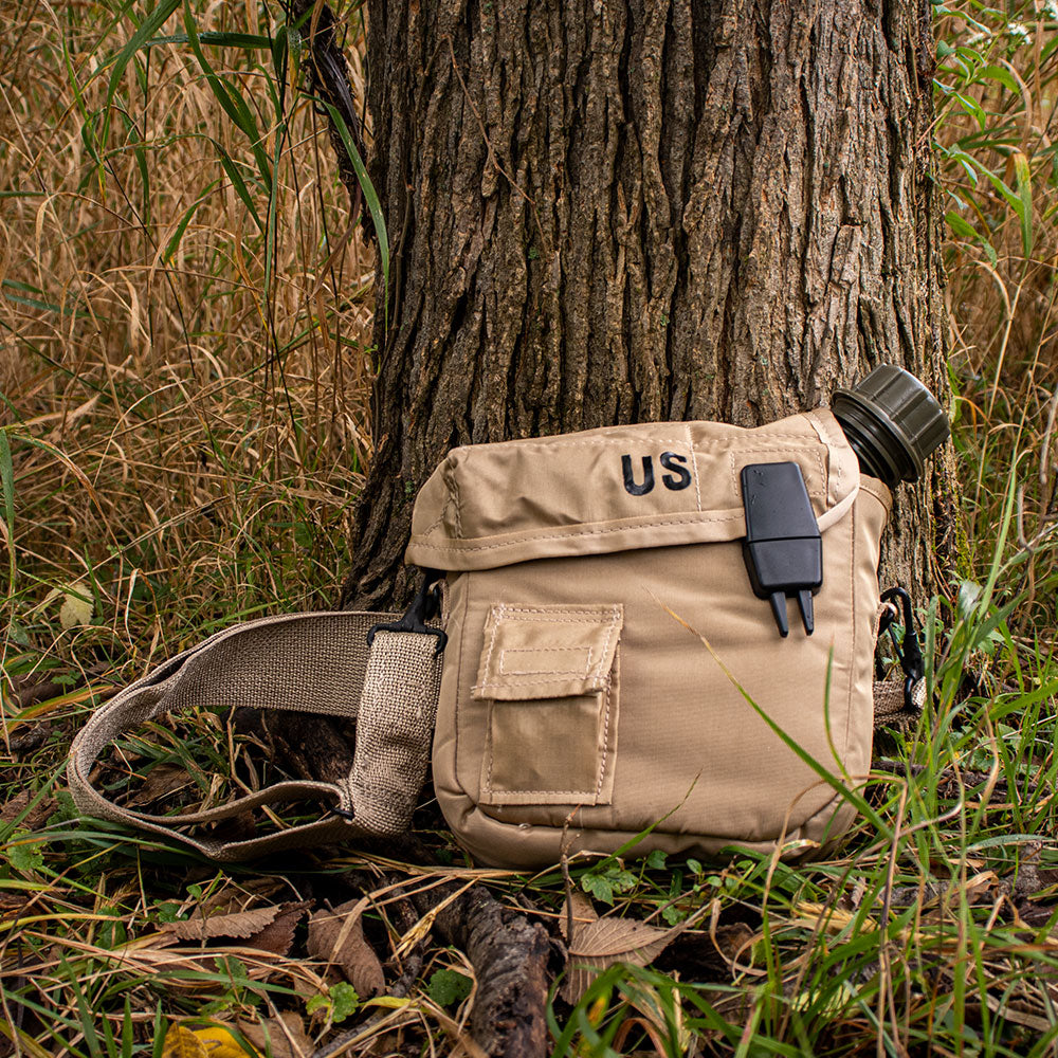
the black plastic clip near (782, 541) longest visible dimension = 0.080 metres
the black strap hardware near (909, 641) major axis length = 0.063 metres
the black plastic clip near (782, 541) depth estimate = 0.607 metres
the black plastic clip near (782, 541) to the black strap hardware near (909, 641) dist = 0.108 metres
depth at the olive green canteen cap = 0.640 metres
depth reading for the black strap hardware near (909, 641) = 0.665 metres
the olive green canteen cap_width = 0.054 metres
